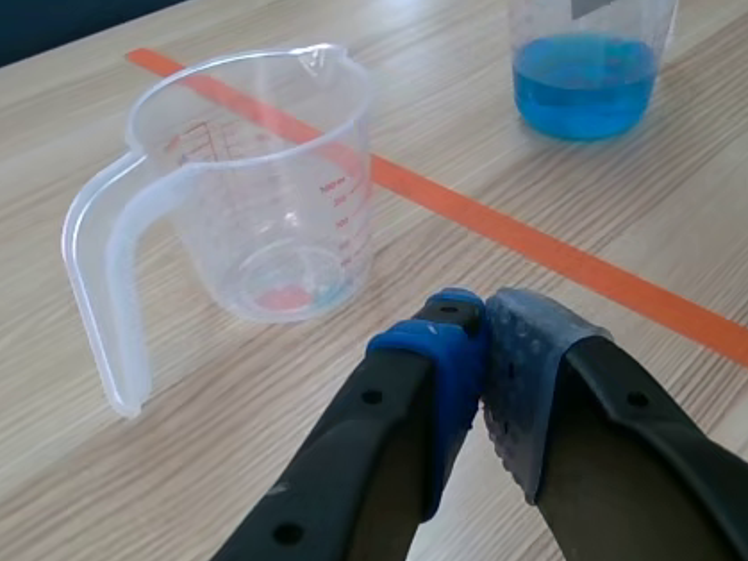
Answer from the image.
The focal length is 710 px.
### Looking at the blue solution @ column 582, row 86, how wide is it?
7.4 centimetres

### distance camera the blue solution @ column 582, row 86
36.4 centimetres

